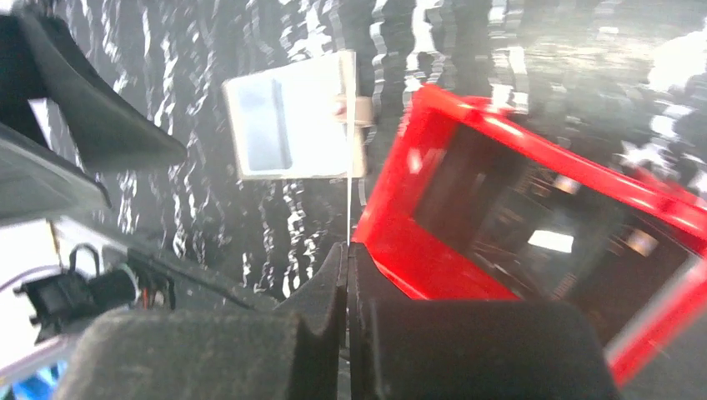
(1) How far from the camera would you say point 253,220 is?
Solution: about 40.5 cm
(2) Roughly how far is point 82,307 from point 112,261 in the actual scene?
Solution: about 14.5 cm
(3) What distance separates point 353,129 from the camera?
Solution: about 30.3 cm
(4) the depth at point 184,177?
Solution: about 45.6 cm
(5) Please report the distance between the lens and point 82,307.
Solution: about 49.1 cm
